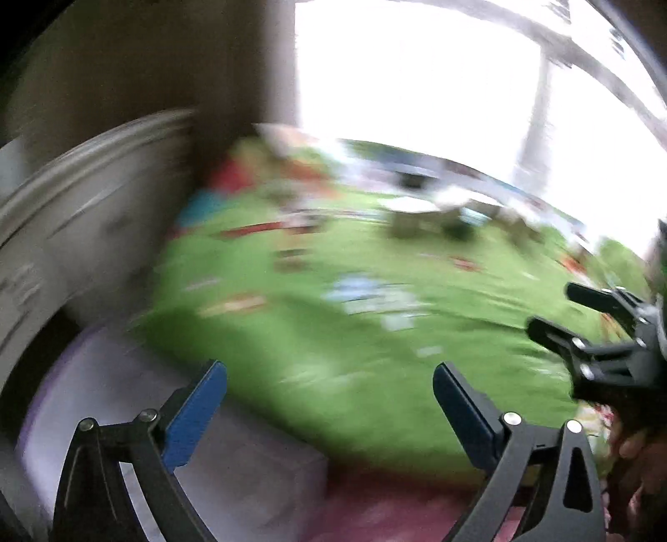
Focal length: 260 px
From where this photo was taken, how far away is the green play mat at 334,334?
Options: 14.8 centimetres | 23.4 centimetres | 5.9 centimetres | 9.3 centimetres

23.4 centimetres

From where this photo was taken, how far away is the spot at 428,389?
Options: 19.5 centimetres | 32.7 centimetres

19.5 centimetres

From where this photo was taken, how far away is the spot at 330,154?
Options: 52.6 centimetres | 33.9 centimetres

52.6 centimetres

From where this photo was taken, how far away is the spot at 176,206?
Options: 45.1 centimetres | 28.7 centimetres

45.1 centimetres

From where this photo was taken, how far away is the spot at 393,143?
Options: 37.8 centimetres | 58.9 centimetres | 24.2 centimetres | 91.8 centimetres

58.9 centimetres

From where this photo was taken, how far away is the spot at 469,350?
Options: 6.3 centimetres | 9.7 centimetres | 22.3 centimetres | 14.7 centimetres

22.3 centimetres

